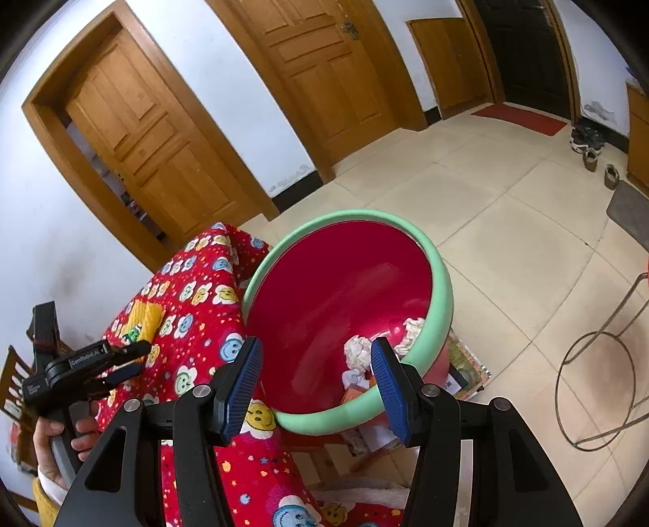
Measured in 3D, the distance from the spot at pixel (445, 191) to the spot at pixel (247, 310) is 43in.
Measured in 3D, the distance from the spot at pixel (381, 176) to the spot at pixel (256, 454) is 58in.
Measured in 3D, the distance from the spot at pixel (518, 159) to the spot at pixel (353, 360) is 54in.
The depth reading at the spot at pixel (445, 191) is 41in.
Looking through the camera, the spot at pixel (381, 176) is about 54in away.
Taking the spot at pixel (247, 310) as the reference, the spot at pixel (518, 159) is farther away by 24in.
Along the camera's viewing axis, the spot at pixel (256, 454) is 5in out.
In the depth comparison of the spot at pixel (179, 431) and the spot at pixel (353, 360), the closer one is the spot at pixel (179, 431).
